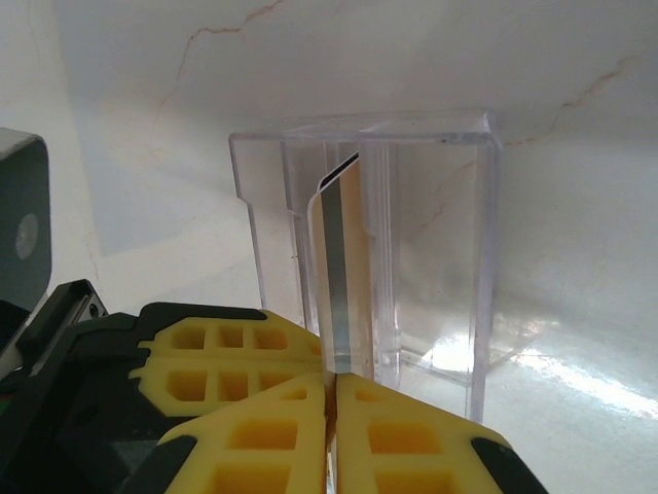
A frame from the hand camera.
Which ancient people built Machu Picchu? The Inca built Machu Picchu.
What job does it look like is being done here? A thin, flat striped item seems to be being put into or taken out of a clear plastic holder.
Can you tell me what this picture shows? A gripper with yellow fingers holds a thin, flat striped item at a clear plastic holder on a white marbled surface with brownish veins.
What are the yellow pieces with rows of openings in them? They are the fingers of the gripper.
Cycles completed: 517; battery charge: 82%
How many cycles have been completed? 517 cycles have been completed.
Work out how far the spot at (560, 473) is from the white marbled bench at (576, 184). 4.4 inches.
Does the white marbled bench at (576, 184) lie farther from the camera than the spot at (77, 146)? No.
